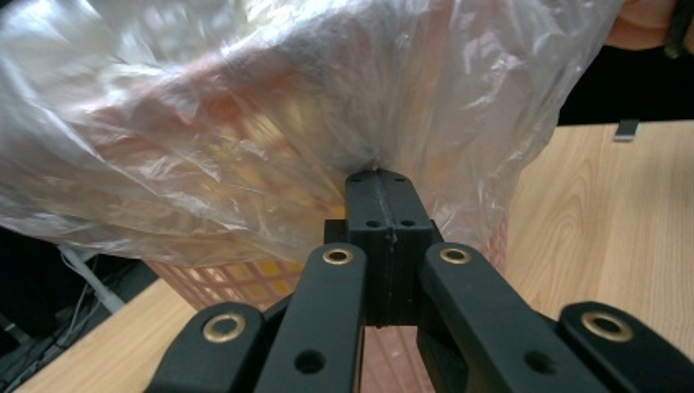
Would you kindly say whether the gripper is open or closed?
It is closed.

What's the camera's distance to the bag at pixel (246, 123)? Report lengths in centimeters. Leave out the unit.
12.4

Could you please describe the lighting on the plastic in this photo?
The plastic is lit brightly enough to show shiny white reflections along its creases.

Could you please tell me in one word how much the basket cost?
Unknown

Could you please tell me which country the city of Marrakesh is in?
Marrakesh is in Morocco.

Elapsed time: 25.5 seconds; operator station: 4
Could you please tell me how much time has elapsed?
The elapsed time is 25.5 seconds.

From the camera, how far is the spot at pixel (238, 277)? Report lengths in centimeters. Leave out the unit.
18.0

